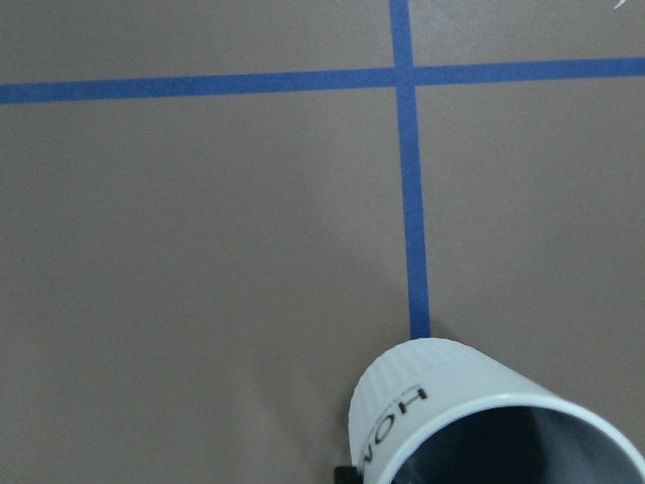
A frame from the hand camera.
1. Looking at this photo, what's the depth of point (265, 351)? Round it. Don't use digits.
twenty-three centimetres
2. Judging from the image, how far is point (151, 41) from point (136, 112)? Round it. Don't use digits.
four centimetres
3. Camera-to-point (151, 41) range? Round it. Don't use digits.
twenty-four centimetres
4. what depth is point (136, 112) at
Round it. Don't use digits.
twenty-three centimetres
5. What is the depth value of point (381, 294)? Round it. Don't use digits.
twenty-three centimetres
